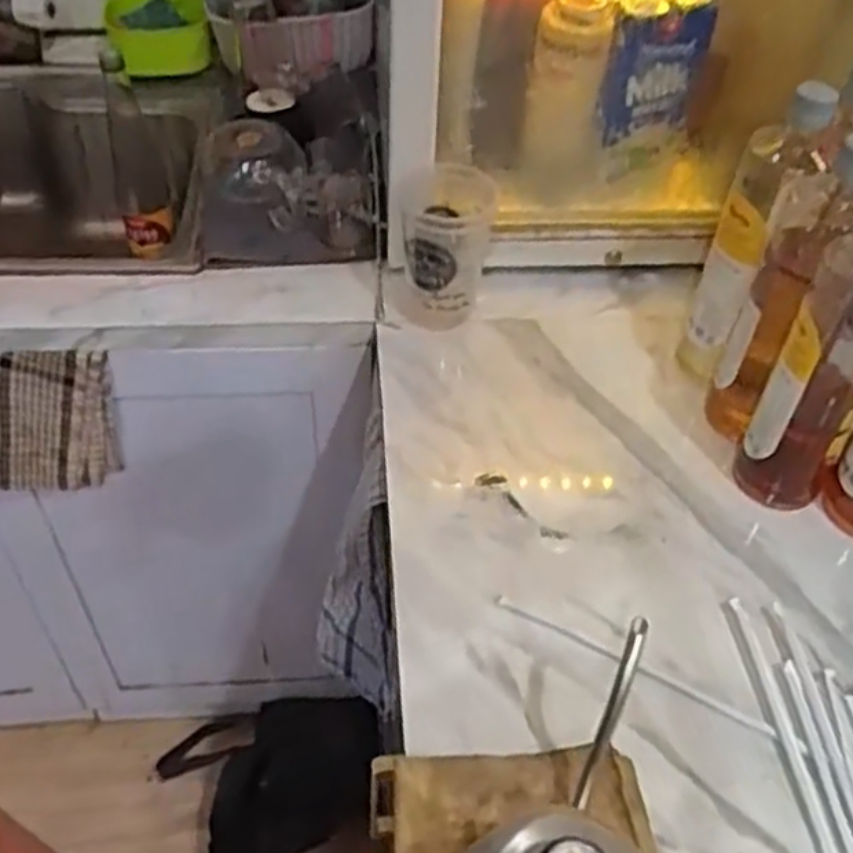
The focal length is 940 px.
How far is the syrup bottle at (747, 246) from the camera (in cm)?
77.0
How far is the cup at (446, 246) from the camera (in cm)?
86.7
